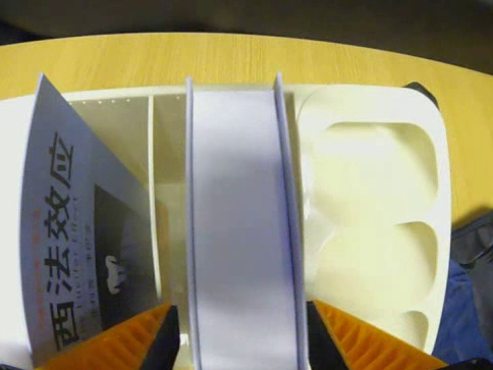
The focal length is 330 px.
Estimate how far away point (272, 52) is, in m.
0.417
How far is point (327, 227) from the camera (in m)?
0.166
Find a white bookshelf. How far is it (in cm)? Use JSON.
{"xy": [378, 211], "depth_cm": 17.1}
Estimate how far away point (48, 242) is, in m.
0.104
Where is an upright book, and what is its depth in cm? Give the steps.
Location: (245, 262)
Edges: (189, 275), (301, 270)
Size in the image = √((301 − 189)² + (275 − 270)²) = 112 px
Real size ≈ 3.6 cm
Distance = focal length × real size / size in the image = 330 × 3.6 / 112 = 10.6 cm
